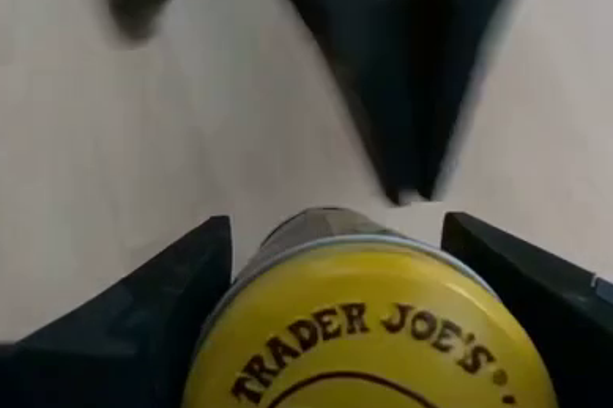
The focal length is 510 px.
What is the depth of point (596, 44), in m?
0.258
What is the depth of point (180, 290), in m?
0.073
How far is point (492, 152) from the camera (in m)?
0.238
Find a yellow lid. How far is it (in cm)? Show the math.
Location: (364, 366)
Edges: (202, 341), (530, 341)
Size in the image = 530 - 202 = 328 px
Real size ~ 4.0 cm
Distance from the camera = focal length * real size / size in the image = 510 * 4.0 / 328 = 6.2 cm
